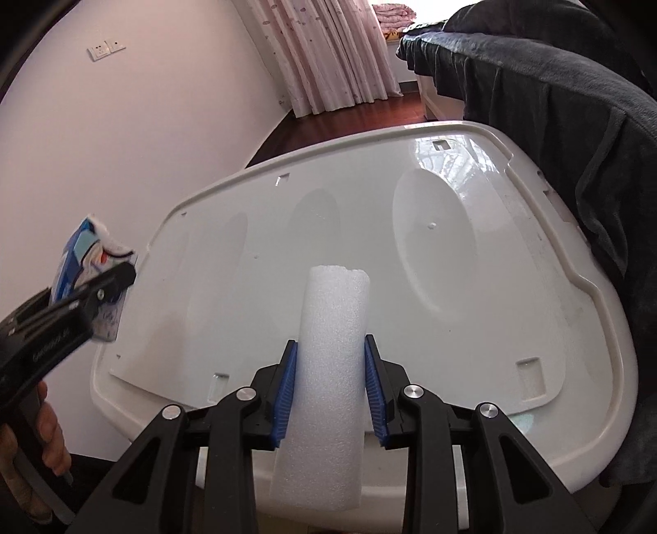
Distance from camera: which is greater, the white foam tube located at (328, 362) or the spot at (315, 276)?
The spot at (315, 276)
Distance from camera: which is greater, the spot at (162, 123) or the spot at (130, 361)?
The spot at (162, 123)
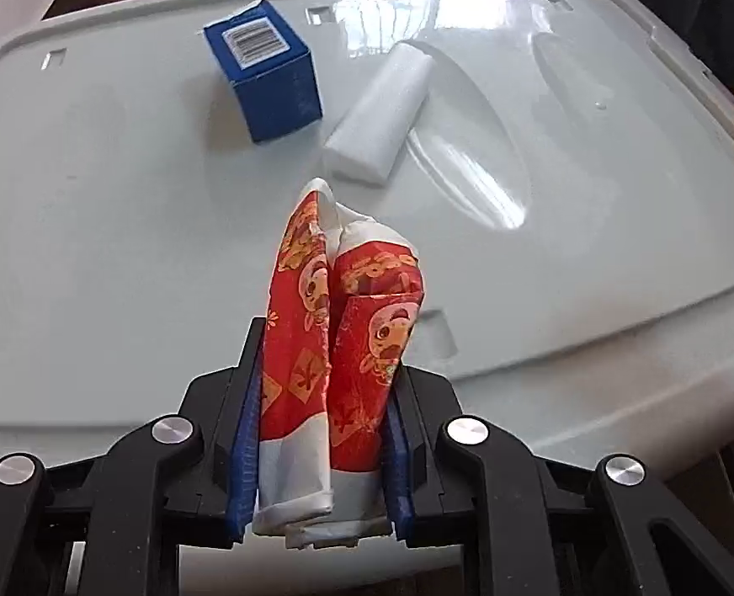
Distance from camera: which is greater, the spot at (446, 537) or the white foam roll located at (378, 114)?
The white foam roll located at (378, 114)
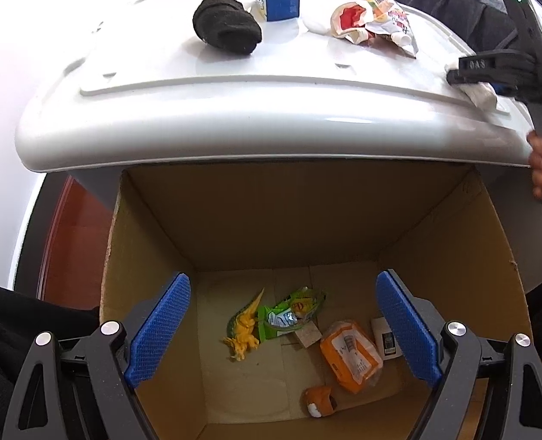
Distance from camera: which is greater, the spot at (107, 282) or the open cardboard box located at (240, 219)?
The open cardboard box located at (240, 219)
